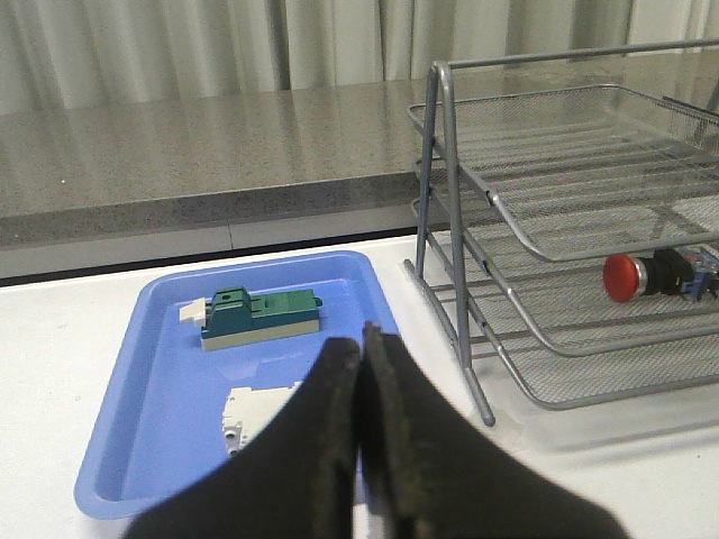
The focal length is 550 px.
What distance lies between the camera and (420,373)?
3.80 inches

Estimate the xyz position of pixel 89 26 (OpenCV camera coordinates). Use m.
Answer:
(-0.605, -0.487, 1.239)

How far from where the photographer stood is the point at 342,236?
773mm

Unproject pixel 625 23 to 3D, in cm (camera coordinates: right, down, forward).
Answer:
(68.7, -57.5, 144.3)

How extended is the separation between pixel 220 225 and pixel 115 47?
2.600 feet

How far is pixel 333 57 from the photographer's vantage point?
4.409 feet

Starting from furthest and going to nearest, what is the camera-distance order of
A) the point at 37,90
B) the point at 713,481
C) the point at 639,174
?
1. the point at 37,90
2. the point at 639,174
3. the point at 713,481

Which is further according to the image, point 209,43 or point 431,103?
point 209,43

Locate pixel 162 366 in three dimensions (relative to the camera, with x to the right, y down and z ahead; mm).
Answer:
(-195, 120, 544)

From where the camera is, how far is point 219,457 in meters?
0.440

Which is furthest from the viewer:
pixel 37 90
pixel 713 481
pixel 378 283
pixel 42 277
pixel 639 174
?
pixel 37 90

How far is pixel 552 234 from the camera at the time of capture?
1.379ft

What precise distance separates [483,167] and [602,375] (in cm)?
22.2

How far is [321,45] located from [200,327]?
37.62 inches

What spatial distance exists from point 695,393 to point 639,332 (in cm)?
6.4

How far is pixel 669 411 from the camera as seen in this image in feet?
1.502

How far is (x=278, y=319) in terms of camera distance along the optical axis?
1.854 feet

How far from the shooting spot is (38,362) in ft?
1.878

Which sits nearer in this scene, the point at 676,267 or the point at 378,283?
the point at 676,267

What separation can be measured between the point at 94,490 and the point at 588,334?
0.419 metres

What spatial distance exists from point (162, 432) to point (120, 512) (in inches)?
3.98

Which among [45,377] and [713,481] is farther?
[45,377]

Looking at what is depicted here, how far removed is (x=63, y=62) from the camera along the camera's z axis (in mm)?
1220
